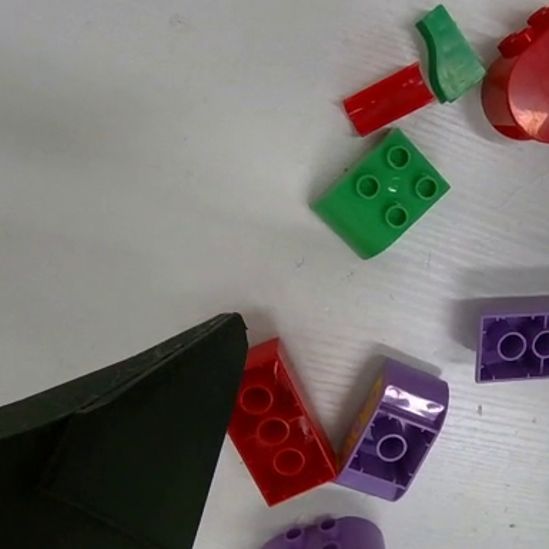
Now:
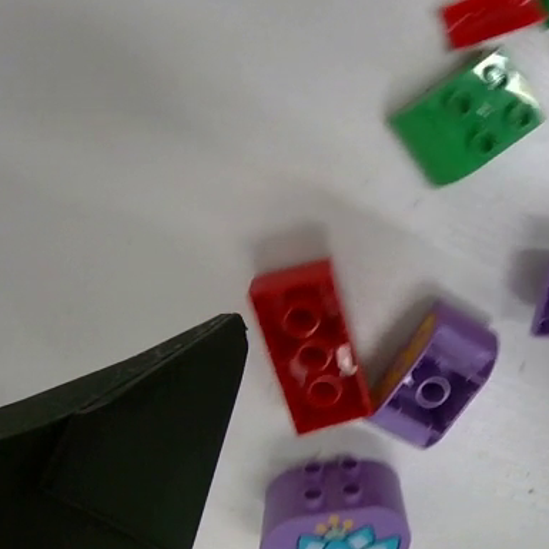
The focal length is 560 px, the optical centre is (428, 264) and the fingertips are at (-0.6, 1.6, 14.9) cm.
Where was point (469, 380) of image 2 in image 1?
[425, 430]
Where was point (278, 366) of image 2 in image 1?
[242, 444]
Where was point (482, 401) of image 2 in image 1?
[447, 446]
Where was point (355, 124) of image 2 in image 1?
[281, 213]
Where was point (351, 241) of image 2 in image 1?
[295, 318]
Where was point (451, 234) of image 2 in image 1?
[388, 298]
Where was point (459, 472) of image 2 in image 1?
[437, 517]
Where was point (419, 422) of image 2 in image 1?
[383, 478]
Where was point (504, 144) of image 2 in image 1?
[418, 213]
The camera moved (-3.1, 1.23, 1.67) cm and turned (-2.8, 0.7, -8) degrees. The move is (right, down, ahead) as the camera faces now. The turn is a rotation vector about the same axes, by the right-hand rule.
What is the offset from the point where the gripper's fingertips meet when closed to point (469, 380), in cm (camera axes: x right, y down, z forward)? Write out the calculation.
Same point in image 1: (425, 430)
Lens distortion: small
Without the rotation = (425, 430) rotated by (2.8, -0.7, 8) degrees = (397, 398)
Shift in x = 397 - 469 = -72 px
Pixels from centre = 397 - 428 = -31 px
Depth = (focal length * move right - pixels from centre * move ahead) / shift = (560 * (-3.1) - (-31) * 1.67) / (-72) = (-1736 - (-51.77)) / (-72) = -1684.23 / (-72) = 23.4 cm
Right of the camera = (x - centre x) * depth / focal length = (469 - 428) * 23.4 / 560 = 1.7 cm
Down from the camera = (y - centre y) * depth / focal length = (380 - 264) * 23.4 / 560 = 4.8 cm
From the fingertips = (right, down, depth) - fingertips = (1.7, 4.8, 23.4) - (-0.6, 1.6, 14.9) = (2.3, 3.2, 8.5) cm
Between the fingers? no
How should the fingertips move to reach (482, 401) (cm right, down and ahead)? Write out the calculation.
Same point in image 1: (447, 446)
Lens distortion: small
Without the rotation = (447, 446) rotated by (2.8, -0.7, 8) degrees = (417, 417)
Shift in x = 417 - 482 = -65 px
Pixels from centre = 417 - 428 = -11 px
Depth = (focal length * move right - pixels from centre * move ahead) / shift = (560 * (-3.1) - (-11) * 1.67) / (-65) = (-1736 - (-18.37)) / (-65) = -1717.63 / (-65) = 26.4 cm
Right of the camera = (x - centre x) * depth / focal length = (482 - 428) * 26.4 / 560 = 2.5 cm
Down from the camera = (y - centre y) * depth / focal length = (401 - 264) * 26.4 / 560 = 6.5 cm
From the fingertips = (right, down, depth) - fingertips = (2.5, 6.5, 26.4) - (-0.6, 1.6, 14.9) = (3.1, 4.9, 11.5) cm
Between the fingers? no
